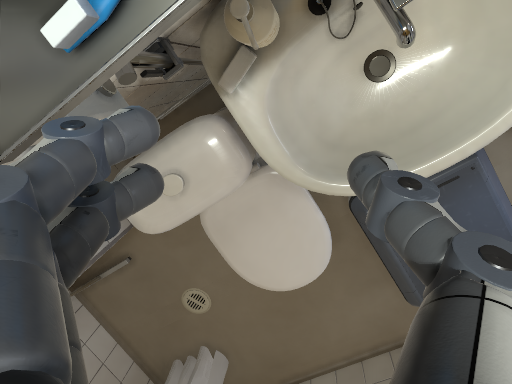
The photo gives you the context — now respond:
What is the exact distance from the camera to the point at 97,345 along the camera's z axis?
1803 mm

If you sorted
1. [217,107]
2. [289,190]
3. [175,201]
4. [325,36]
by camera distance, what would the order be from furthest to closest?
[217,107], [289,190], [175,201], [325,36]

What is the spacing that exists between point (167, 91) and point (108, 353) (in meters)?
1.541

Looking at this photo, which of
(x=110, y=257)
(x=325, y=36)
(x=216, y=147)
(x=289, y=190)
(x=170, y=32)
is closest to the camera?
(x=170, y=32)

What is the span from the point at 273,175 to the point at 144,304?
124.9 centimetres

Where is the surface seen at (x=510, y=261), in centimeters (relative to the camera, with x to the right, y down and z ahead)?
(5.9, 1.6, 7.7)

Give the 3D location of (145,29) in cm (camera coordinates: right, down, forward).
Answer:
(-5.3, -7.8, 16.0)

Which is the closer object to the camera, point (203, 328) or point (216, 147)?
point (216, 147)

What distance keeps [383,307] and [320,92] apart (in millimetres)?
1287

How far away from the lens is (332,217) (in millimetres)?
1488

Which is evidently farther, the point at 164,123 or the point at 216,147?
the point at 164,123

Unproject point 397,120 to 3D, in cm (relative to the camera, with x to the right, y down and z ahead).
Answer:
(29.1, -14.7, 68.5)

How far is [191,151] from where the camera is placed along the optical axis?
0.696 metres

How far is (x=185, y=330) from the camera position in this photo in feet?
6.051

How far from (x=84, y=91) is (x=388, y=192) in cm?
16.2

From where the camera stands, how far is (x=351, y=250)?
1531mm

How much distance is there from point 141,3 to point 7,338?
0.162 meters

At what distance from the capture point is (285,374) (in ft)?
6.073

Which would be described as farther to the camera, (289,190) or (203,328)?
(203,328)

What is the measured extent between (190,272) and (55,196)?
1.700m

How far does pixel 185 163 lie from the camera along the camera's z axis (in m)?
0.706

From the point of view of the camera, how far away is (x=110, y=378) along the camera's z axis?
69.81 inches

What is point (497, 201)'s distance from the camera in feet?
3.633
